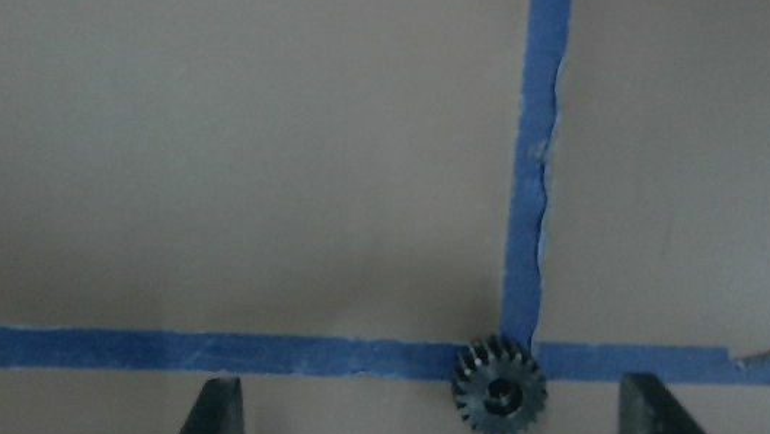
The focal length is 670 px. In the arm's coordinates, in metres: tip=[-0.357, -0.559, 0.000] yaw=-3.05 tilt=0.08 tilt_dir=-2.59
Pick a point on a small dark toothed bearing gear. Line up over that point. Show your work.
Small dark toothed bearing gear: at (498, 383)
Where the gripper would land: (423, 381)
Offset right in the image ≈ 0.017 m
Offset up in the image ≈ 0.000 m
Image right, in the arm's axes = (cos(yaw), sin(yaw)) = (cos(-3.05), sin(-3.05)) = (-0.996, -0.091)
Image up, in the arm's axes = (-sin(yaw), cos(yaw)) = (0.091, -0.996)
Move = offset right × image right + offset up × image up = 0.017 × (-0.996, -0.091) + 0.000 × (0.091, -0.996) = (-0.017, -0.002) m
Goal = tip + move = (-0.357, -0.559) + (-0.017, -0.002) = (-0.374, -0.561) m
Distance to move = √((-0.017)² + (-0.002)²) = 0.017 m
Already lined up (within 0.02 m)? 0.017 < 0.02, so yes
